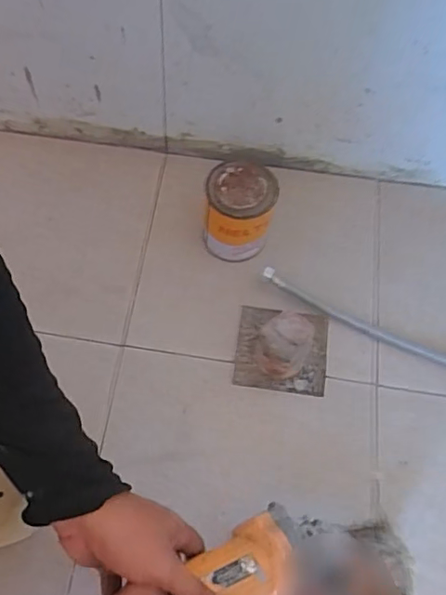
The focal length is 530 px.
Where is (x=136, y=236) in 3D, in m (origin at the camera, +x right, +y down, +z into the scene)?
(-0.112, -0.078, 0.671)

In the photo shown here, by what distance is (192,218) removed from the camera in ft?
2.21

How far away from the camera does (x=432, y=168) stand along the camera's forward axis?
26.62 inches

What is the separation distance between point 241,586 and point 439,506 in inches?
9.65

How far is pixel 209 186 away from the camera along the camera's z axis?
598mm

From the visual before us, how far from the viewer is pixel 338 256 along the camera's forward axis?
26.07 inches

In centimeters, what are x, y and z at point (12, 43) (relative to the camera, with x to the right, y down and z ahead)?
(-24.1, -28.9, 59.1)

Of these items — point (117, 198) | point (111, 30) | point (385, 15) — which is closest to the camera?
point (385, 15)

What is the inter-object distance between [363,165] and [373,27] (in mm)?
194

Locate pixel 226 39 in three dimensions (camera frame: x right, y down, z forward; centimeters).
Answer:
(0.1, -26.3, 55.1)

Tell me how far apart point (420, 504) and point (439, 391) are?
121mm

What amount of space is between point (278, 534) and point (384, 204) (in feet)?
1.42

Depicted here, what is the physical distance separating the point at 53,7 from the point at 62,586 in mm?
581

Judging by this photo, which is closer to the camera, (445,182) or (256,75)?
(256,75)

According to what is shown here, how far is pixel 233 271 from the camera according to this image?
2.151 feet

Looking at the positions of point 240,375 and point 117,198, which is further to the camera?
point 117,198

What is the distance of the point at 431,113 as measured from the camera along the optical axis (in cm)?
60.3

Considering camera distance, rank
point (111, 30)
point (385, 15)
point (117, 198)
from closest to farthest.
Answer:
point (385, 15) → point (111, 30) → point (117, 198)

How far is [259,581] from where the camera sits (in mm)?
419

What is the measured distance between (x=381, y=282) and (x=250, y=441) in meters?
0.25

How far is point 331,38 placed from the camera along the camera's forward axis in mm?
536

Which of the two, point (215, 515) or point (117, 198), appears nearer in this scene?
point (215, 515)

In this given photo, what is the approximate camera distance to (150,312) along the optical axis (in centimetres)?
63.2
